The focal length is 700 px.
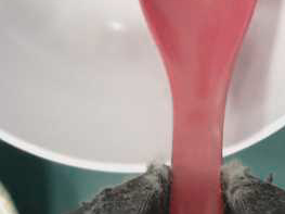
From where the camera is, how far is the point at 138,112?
0.740 ft

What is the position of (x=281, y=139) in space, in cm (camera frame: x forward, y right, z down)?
(26.7, 5.3, 1.2)

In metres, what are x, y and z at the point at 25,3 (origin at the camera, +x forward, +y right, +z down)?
(0.244, -0.039, -0.034)

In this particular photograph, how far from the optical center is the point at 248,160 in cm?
27.1

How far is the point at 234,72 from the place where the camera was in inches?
8.91

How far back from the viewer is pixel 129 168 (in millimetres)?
206

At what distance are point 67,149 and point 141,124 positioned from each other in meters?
0.025

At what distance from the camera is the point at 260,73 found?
216 mm

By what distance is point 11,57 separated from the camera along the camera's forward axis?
0.758 feet

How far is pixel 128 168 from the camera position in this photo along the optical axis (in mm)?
206

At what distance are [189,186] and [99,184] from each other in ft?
0.425

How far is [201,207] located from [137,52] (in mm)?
98

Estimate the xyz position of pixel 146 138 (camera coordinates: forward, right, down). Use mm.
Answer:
(215, 1, 10)

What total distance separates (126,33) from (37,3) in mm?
31

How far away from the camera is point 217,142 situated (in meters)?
0.164

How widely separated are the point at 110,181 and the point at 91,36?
2.59 inches

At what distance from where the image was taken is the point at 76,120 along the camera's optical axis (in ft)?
0.727
